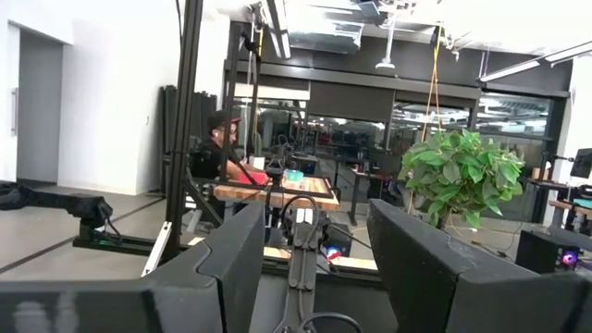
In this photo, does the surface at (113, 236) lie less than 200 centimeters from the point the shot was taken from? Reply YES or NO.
YES.
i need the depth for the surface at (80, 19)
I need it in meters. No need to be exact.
About 4.13 meters.
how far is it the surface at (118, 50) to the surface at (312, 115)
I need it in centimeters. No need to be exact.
About 291 centimeters.
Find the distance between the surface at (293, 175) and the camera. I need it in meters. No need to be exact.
About 2.23 meters.
